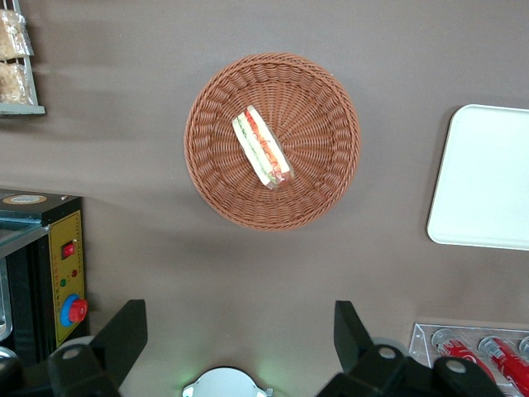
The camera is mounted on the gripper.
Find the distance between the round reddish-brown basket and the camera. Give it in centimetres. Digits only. 55.6
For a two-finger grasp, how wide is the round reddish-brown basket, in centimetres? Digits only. 29.2
